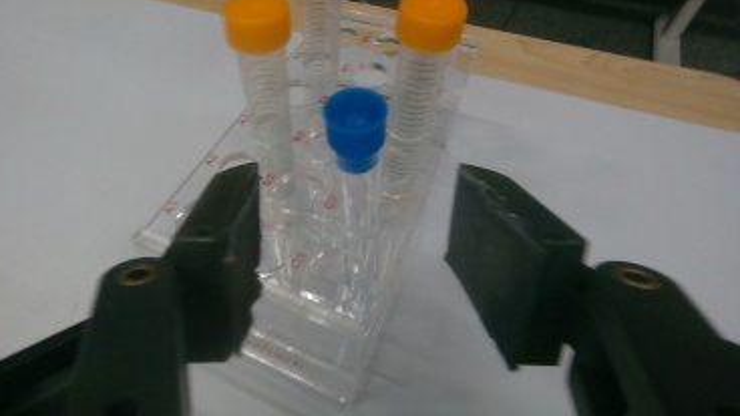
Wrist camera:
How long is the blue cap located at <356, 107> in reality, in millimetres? It's about 22 millimetres long.
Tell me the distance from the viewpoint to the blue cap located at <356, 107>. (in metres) The blue cap located at <356, 107> sits about 0.112 metres away.
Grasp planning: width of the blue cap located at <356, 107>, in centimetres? I'd say 1.5 centimetres.
